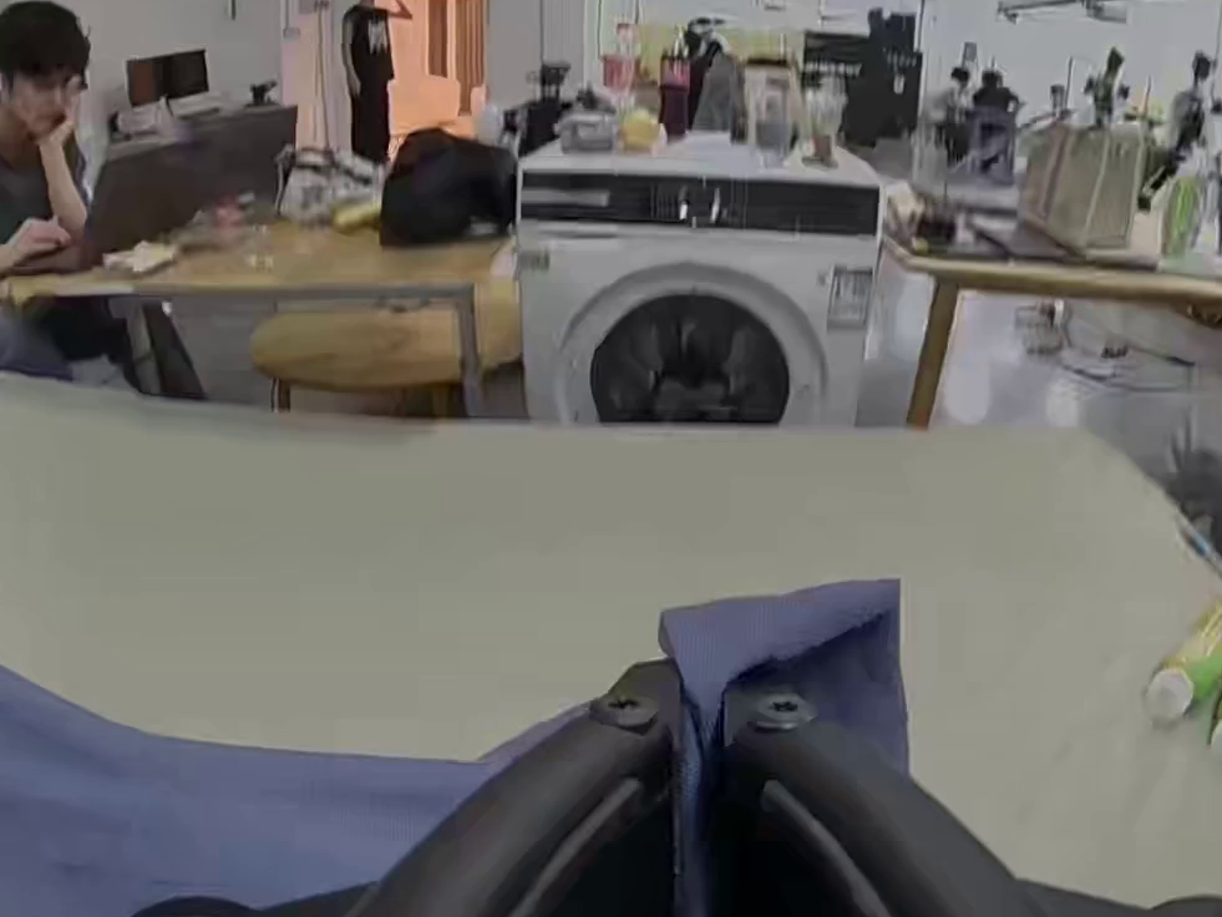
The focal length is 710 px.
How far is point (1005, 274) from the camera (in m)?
1.067
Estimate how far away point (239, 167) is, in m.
1.209
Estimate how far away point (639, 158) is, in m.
1.115
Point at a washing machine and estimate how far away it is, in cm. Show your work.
Position in the image: (701, 273)
Edge pixels: (519, 277), (872, 281)
Apparent span = sqrt((872 - 519)^2 + (281 - 277)^2) = 353 px
True span ≈ 57.6 cm
Depth = focal length * true span / apparent span = 710 * 57.6 / 353 = 115.9 cm
